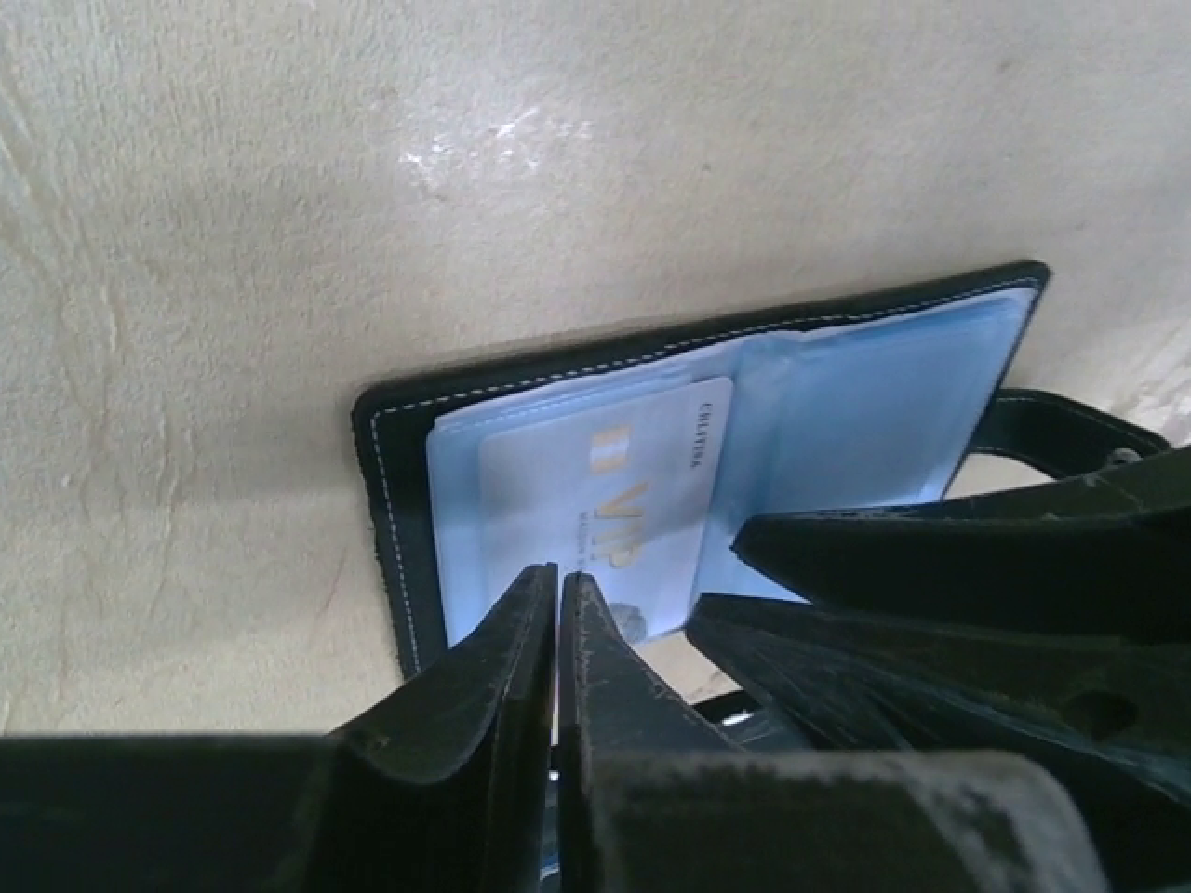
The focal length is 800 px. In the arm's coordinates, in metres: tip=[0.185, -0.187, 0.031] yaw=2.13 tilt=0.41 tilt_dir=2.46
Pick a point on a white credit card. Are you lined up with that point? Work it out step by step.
White credit card: pixel (598, 479)
Going straight down, the gripper lands at: (526, 515)
Gap right in the image ≈ 0.017 m
Gap up in the image ≈ 0.004 m
Image right, in the arm's axes = (cos(yaw), sin(yaw)) = (cos(2.13), sin(2.13)) = (-0.531, 0.848)
Image up, in the arm's axes = (-sin(yaw), cos(yaw)) = (-0.848, -0.531)
Move = gap right · image right + gap up · image up = 0.017 · (-0.531, 0.848) + 0.004 · (-0.848, -0.531) = (-0.012, 0.012) m
Goal = tip + move = (0.185, -0.187) + (-0.012, 0.012) = (0.173, -0.175) m
Length of the move = √((-0.012)² + 0.012²) = 0.017 m
Lined up (within 0.02 m)? 0.017 < 0.02, so yes
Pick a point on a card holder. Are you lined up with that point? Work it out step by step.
Card holder: pixel (860, 376)
Going straight down, the gripper lands at: (526, 515)
Gap right in the image ≈ 0.077 m
Gap up in the image ≈ 0.016 m
Image right, in the arm's axes = (cos(yaw), sin(yaw)) = (cos(2.13), sin(2.13)) = (-0.531, 0.848)
Image up, in the arm's axes = (-sin(yaw), cos(yaw)) = (-0.848, -0.531)
Move = gap right · image right + gap up · image up = 0.077 · (-0.531, 0.848) + 0.016 · (-0.848, -0.531) = (-0.054, 0.057) m
Goal = tip + move = (0.185, -0.187) + (-0.054, 0.057) = (0.131, -0.130) m
Length of the move = √((-0.054)² + 0.057²) = 0.079 m
Lined up (within 0.02 m)? 0.079 ≥ 0.02, so no
